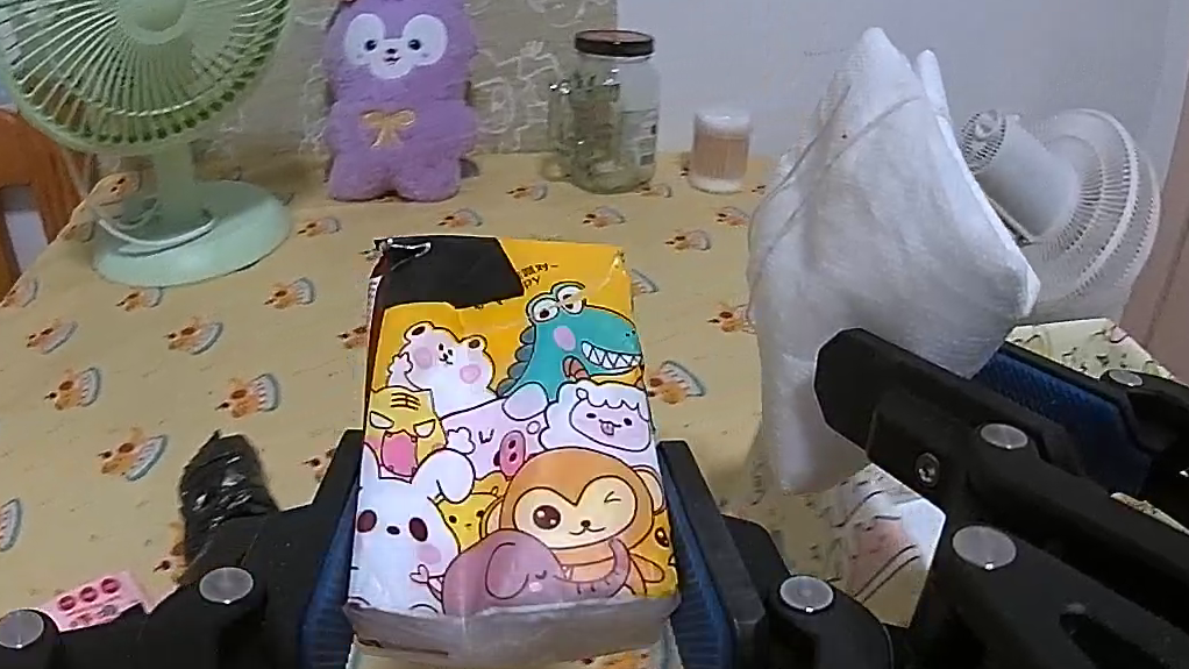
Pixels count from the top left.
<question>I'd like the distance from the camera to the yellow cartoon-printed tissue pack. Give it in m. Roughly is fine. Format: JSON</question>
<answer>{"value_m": 0.10}</answer>
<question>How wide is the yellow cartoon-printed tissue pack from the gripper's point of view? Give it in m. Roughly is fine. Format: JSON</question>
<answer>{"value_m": 0.04}</answer>
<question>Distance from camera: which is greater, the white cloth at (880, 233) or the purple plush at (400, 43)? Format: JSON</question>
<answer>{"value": "purple plush"}</answer>
